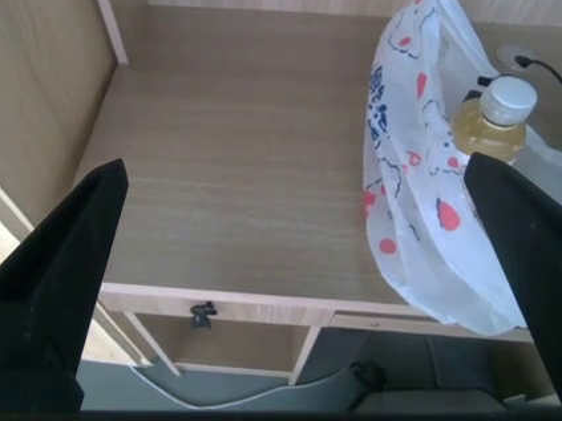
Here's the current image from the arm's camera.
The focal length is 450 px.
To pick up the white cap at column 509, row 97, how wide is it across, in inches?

Best guess: 1.4in.

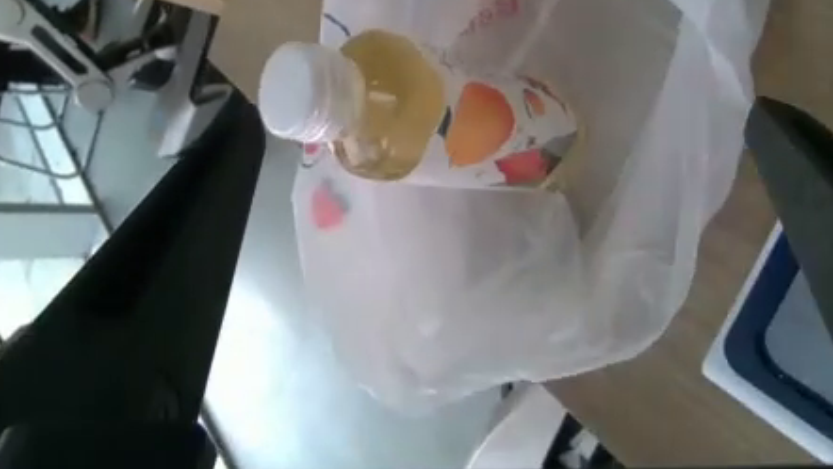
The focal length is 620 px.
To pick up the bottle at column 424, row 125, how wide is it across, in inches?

Best guess: 2.3in.

